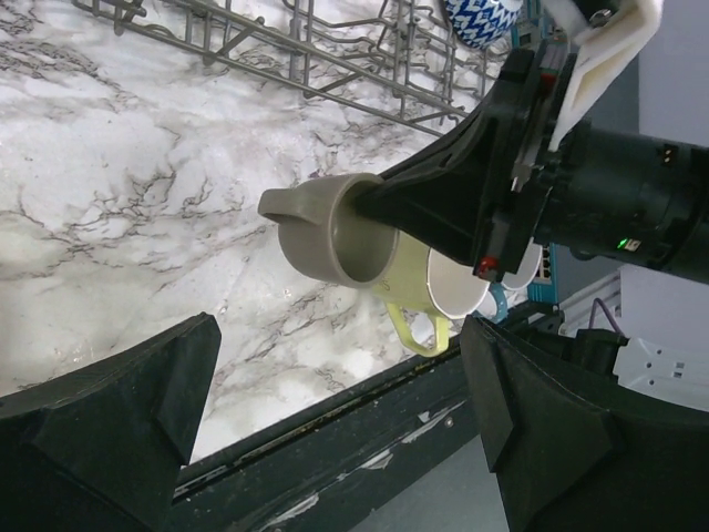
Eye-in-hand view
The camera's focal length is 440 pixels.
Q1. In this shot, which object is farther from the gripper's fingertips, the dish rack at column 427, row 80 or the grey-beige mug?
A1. dish rack

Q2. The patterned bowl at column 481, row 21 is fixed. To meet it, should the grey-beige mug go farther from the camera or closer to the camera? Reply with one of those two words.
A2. farther

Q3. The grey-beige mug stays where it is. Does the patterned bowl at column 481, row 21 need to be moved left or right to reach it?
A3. left

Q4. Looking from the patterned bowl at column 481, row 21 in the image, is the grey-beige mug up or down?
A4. down

